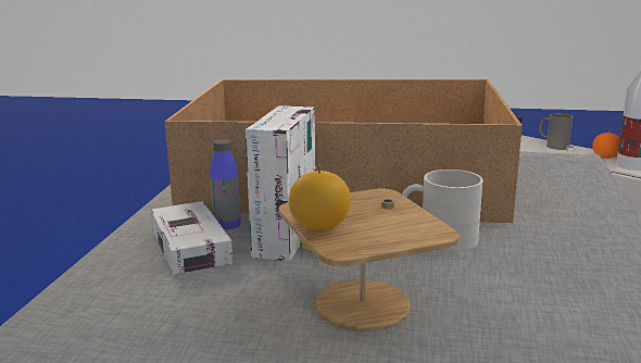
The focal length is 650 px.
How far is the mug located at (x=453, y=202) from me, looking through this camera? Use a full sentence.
From the viewpoint of this photo, the mug located at (x=453, y=202) is 99 cm away.
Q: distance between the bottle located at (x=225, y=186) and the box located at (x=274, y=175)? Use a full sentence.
The 3D distance between the bottle located at (x=225, y=186) and the box located at (x=274, y=175) comes to 16 cm.
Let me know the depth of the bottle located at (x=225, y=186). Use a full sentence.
The distance between the lens and the bottle located at (x=225, y=186) is 107 cm.
